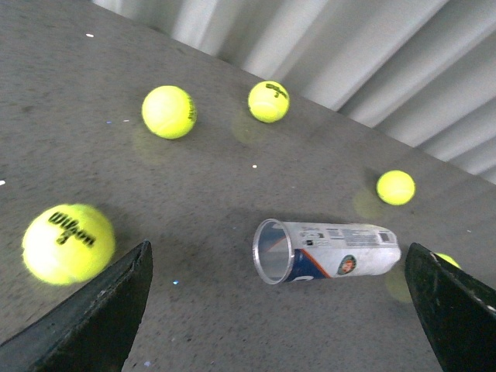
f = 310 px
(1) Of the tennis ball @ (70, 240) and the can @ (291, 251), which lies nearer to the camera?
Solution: The tennis ball sits closer.
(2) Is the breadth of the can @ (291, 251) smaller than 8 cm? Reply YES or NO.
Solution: YES
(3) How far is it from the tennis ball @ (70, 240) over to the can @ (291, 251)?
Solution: The distance is about 20.9 cm.
